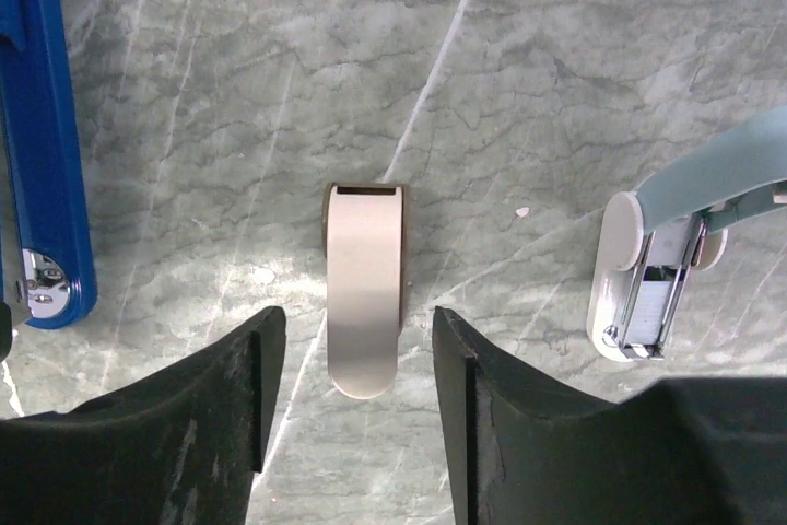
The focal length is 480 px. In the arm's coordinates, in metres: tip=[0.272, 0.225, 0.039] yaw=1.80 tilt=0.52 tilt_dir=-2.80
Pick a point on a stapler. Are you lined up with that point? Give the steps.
Stapler: at (759, 170)
Where the gripper would land: (358, 319)
Error right in the picture ≈ 0.087 m
Error up in the picture ≈ 0.053 m
Picture right, in the arm's axes = (cos(yaw), sin(yaw)) = (cos(1.80), sin(1.80)) = (-0.227, 0.974)
Picture up, in the arm's axes = (-sin(yaw), cos(yaw)) = (-0.974, -0.227)
Move = error right × picture right + error up × picture up = 0.087 × (-0.227, 0.974) + 0.053 × (-0.974, -0.227) = (-0.071, 0.073) m
New position = tip + move = (0.272, 0.225) + (-0.071, 0.073) = (0.201, 0.298) m
Distance to move = √((-0.071)² + 0.073²) = 0.102 m
Lined up (within 0.02 m)? 0.102 ≥ 0.02, so no
